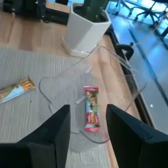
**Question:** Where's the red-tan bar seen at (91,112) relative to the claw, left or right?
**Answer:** right

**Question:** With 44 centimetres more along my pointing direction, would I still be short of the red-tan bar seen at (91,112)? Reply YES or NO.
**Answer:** NO.

